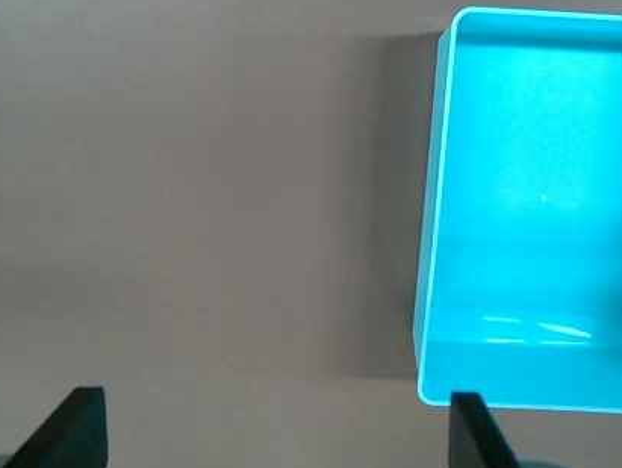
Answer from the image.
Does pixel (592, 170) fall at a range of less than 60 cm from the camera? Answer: yes
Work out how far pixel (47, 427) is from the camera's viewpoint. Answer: 13.1 cm
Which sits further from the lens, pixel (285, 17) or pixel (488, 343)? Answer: pixel (488, 343)
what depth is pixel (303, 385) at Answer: 55.4 cm
